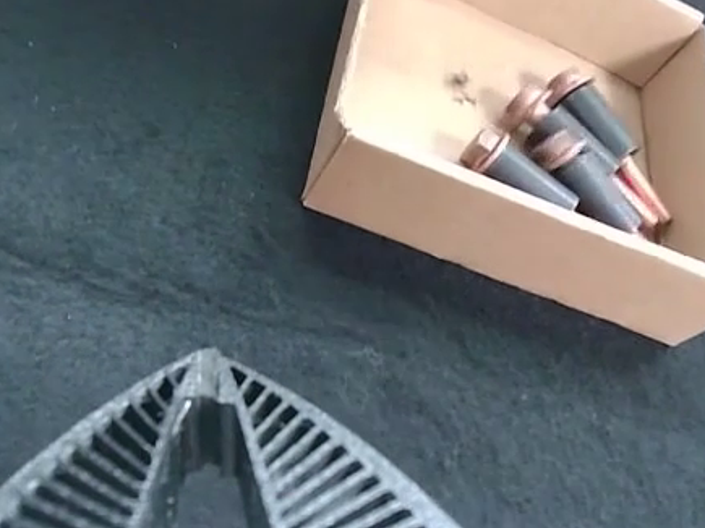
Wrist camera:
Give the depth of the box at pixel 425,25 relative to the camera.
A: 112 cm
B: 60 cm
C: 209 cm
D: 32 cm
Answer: D
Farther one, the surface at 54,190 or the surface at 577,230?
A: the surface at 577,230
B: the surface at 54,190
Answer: A
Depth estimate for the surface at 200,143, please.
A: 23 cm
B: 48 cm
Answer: A
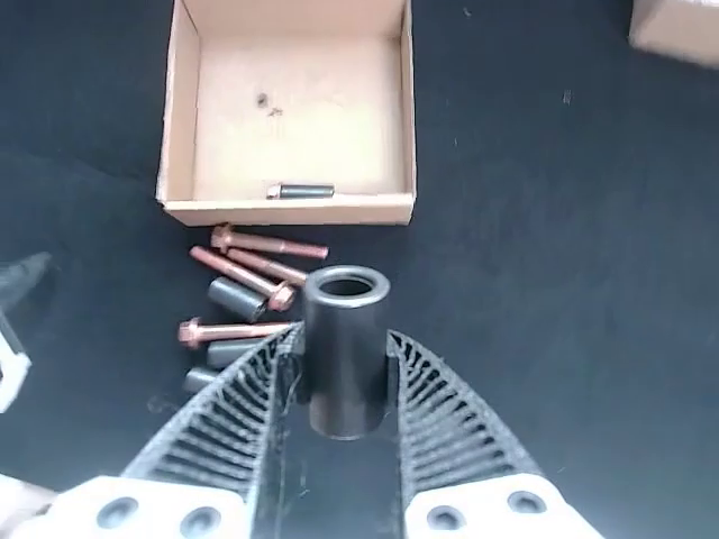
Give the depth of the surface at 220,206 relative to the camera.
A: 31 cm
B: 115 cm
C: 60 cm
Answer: A
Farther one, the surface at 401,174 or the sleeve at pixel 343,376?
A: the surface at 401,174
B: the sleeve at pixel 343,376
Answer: A
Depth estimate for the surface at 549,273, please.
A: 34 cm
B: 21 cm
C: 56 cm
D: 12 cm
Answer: A
